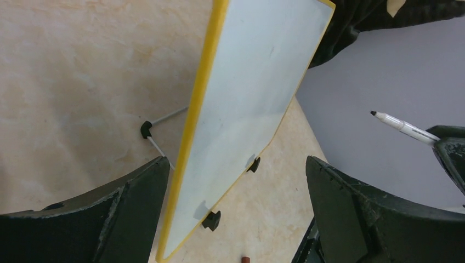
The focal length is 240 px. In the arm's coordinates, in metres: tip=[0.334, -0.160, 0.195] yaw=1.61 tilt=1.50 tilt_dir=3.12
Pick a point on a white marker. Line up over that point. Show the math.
White marker: pixel (406, 128)
Where the gripper would land: (186, 186)
Error right in the picture ≈ 0.136 m
Error up in the picture ≈ 0.054 m
Picture right, in the arm's axes = (cos(yaw), sin(yaw)) = (cos(1.61), sin(1.61)) = (-0.039, 0.999)
Picture up, in the arm's axes = (-sin(yaw), cos(yaw)) = (-0.999, -0.039)
Move = error right × picture right + error up × picture up = 0.136 × (-0.039, 0.999) + 0.054 × (-0.999, -0.039) = (-0.059, 0.134) m
New position = tip + move = (0.334, -0.160) + (-0.059, 0.134) = (0.275, -0.026) m
Length of the move = √((-0.059)² + 0.134²) = 0.146 m
Lined up already (within 0.02 m)? 0.146 ≥ 0.02, so no
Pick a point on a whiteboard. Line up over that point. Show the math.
Whiteboard: pixel (265, 32)
Where the gripper would land: (186, 186)
Error right in the picture ≈ -0.006 m (measured in the arm's xy plane; from this camera angle, the point appears right of the landing spot)
Error up in the picture ≈ 0.090 m
Picture right, in the arm's axes = (cos(yaw), sin(yaw)) = (cos(1.61), sin(1.61)) = (-0.039, 0.999)
Picture up, in the arm's axes = (-sin(yaw), cos(yaw)) = (-0.999, -0.039)
Move = error right × picture right + error up × picture up = -0.006 × (-0.039, 0.999) + 0.090 × (-0.999, -0.039) = (-0.090, -0.010) m
New position = tip + move = (0.334, -0.160) + (-0.090, -0.010) = (0.244, -0.170) m
Length of the move = √((-0.090)² + (-0.010)²) = 0.091 m
Lined up already (within 0.02 m)? 0.091 ≥ 0.02, so no
